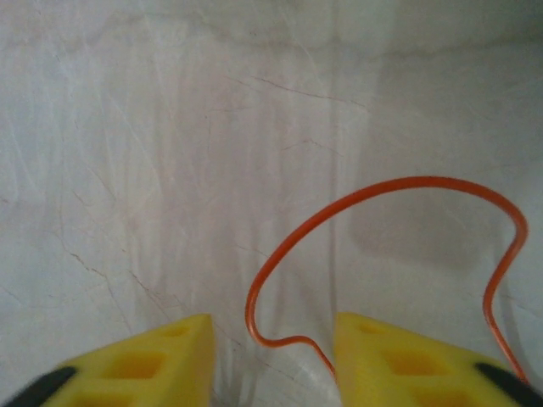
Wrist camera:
Operator: Depth-wise, which is further back, the spot at (186, 301) or the spot at (32, 267)?
Robot: the spot at (32, 267)
Operator: Report the point-to-point distance between the spot at (32, 267) and the spot at (331, 19). Report lengths in cm.
Robot: 18.9 cm
Operator: between the spot at (265, 85) and the spot at (86, 29) which is further from camera
Robot: the spot at (86, 29)
Operator: What distance separates the spot at (310, 383) from the camera? Report lengths in cm.
Robot: 10.8 cm
Operator: Which has the lower depth value, the spot at (68, 343) or the spot at (331, 19)?
Robot: the spot at (331, 19)
